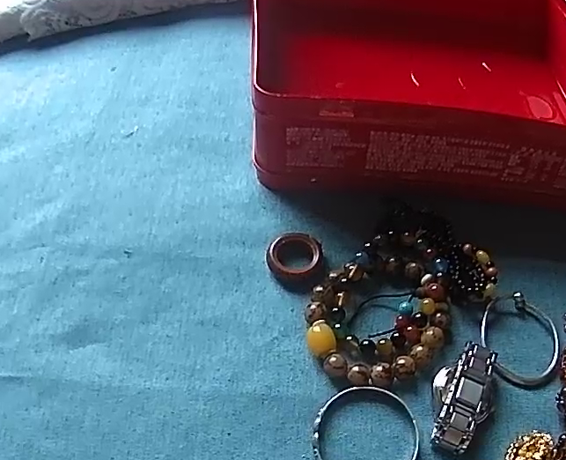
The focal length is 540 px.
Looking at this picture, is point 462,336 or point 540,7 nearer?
point 462,336

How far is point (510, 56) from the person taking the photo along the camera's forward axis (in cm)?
43.5

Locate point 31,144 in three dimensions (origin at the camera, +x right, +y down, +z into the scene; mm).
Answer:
(-177, -70, 360)

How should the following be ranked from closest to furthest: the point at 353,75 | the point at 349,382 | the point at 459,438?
the point at 459,438 → the point at 349,382 → the point at 353,75

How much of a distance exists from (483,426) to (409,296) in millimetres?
78

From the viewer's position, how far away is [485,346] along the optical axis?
258mm

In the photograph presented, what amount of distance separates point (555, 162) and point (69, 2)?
1.339 feet

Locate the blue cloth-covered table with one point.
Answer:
(84, 296)

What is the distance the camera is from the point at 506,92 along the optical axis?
0.401 metres

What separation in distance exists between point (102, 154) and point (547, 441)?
313 millimetres

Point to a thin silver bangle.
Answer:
[366, 441]

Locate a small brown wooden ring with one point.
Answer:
[294, 259]

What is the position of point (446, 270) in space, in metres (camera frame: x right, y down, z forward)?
(0.085, 0.018, 0.272)

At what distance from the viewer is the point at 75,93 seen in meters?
0.394

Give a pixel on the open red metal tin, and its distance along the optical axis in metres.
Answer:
(446,157), 0.298 metres

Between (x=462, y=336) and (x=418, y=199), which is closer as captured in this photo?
(x=462, y=336)

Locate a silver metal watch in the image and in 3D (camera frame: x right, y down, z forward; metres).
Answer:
(463, 396), at (0.084, 0.072, 0.229)

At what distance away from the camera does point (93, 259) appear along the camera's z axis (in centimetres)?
29.2

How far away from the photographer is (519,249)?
0.302m

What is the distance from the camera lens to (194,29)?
0.444 metres

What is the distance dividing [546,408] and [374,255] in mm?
119

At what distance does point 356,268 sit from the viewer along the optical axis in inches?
10.81
